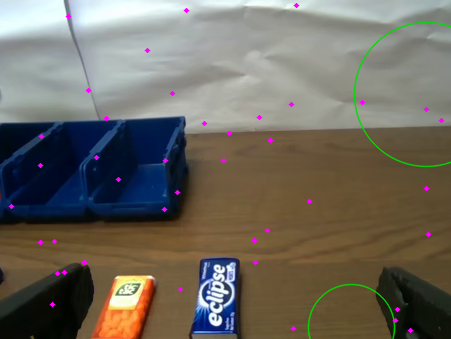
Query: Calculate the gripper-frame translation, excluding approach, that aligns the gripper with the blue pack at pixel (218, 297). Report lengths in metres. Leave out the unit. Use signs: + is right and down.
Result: -0.018, 0.129
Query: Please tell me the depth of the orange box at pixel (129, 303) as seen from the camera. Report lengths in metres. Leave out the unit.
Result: 0.253
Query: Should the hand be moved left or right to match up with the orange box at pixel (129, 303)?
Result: left
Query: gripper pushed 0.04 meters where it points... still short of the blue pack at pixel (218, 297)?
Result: yes
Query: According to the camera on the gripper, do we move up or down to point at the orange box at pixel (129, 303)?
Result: down
